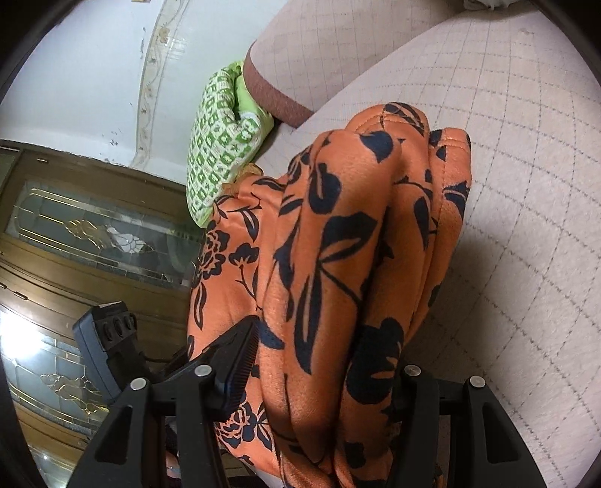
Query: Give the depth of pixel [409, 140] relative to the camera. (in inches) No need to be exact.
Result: 3 in
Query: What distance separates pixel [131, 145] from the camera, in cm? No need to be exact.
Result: 87 cm
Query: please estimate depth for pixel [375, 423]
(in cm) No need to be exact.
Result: 6 cm
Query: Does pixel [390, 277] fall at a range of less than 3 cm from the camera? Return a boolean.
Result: false
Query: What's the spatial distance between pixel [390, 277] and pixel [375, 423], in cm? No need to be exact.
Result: 5 cm
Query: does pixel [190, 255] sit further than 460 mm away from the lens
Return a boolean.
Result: true
